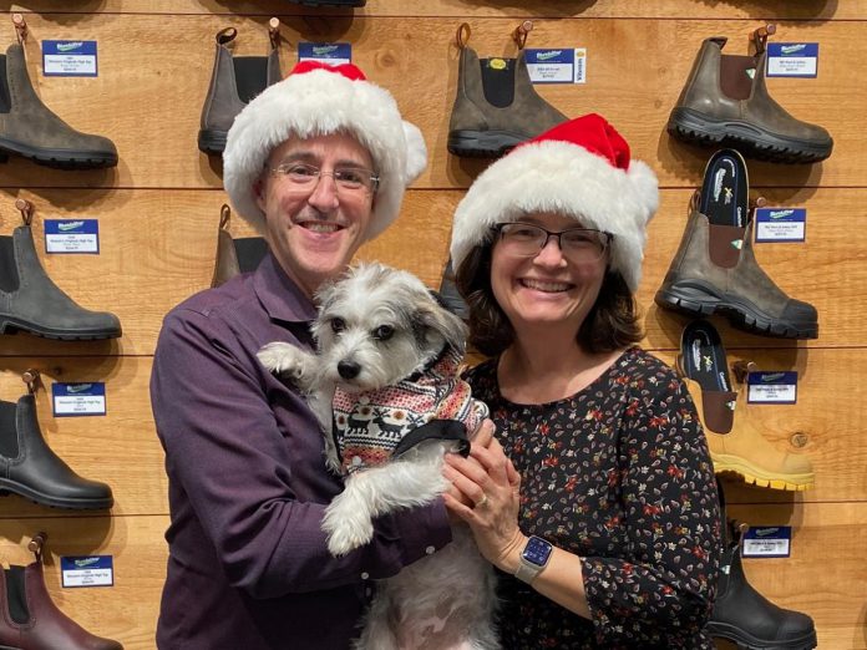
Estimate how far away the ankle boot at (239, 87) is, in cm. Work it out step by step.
Endpoints: (234, 28), (210, 155)
Real size ≈ 38.6 cm
Apparent size = √((234 − 210)² + (155 − 28)²) = 129 px
Focal length ≈ 740 px
Distance = focal length × real size ÷ apparent size = 740 × 38.6 ÷ 129 = 221.4 cm
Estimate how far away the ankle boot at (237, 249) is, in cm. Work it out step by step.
Endpoints: (225, 203), (214, 287)
Real size ≈ 25.8 cm
Apparent size = √((225 − 214)² + (287 − 203)²) = 85 px
Distance = focal length × real size ÷ apparent size = 740 × 25.8 ÷ 85 = 224.6 cm
